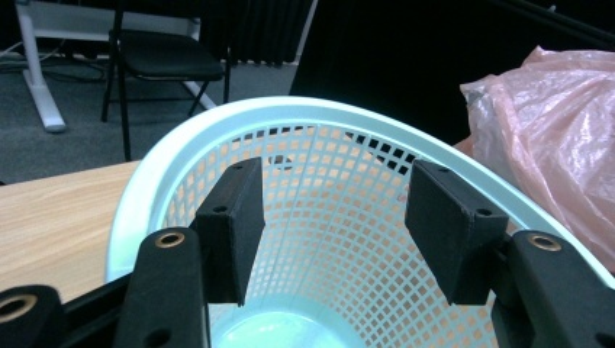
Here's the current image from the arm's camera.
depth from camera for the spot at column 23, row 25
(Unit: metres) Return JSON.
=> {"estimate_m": 1.35}
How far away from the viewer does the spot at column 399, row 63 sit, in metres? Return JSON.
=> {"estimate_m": 1.34}
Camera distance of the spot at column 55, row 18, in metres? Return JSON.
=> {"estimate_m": 1.45}
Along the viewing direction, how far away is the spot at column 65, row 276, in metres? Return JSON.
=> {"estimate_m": 0.33}
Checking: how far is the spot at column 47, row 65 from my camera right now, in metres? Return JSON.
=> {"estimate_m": 1.71}
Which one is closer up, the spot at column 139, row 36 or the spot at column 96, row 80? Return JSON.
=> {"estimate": "spot at column 139, row 36"}
